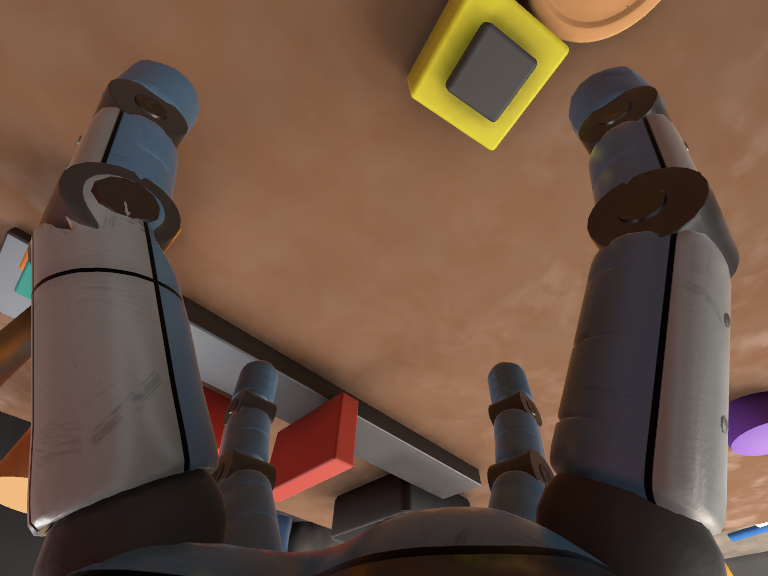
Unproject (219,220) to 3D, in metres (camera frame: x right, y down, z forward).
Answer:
(-0.108, -0.044, 0.232)

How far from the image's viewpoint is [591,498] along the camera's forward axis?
4.2 centimetres

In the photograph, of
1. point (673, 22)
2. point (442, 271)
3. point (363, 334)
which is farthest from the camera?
point (363, 334)

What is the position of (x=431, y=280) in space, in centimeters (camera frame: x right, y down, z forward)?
(3.5, -0.5, 26.0)

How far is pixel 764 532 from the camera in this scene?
245.1cm

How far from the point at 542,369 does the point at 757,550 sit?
4.356 metres

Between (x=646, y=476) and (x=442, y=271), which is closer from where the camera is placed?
(x=646, y=476)

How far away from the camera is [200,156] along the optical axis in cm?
20.7

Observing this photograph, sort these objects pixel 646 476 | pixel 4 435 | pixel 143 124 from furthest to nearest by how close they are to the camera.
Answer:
pixel 4 435, pixel 143 124, pixel 646 476

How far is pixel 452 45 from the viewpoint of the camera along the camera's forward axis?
134 mm

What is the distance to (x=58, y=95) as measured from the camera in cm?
18.8

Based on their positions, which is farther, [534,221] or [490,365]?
[490,365]

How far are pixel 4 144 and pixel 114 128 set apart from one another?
22.1cm

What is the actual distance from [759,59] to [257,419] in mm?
288

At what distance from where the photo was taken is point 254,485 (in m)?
0.112

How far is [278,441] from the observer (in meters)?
0.342

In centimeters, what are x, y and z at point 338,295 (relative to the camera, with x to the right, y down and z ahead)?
(-3.5, 0.6, 27.0)

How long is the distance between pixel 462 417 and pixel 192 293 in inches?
11.09

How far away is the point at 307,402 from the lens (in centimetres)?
32.4

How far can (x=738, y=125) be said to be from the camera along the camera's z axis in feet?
0.628

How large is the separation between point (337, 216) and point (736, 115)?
226mm

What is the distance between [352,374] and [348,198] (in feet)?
0.571

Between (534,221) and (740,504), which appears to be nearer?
(534,221)
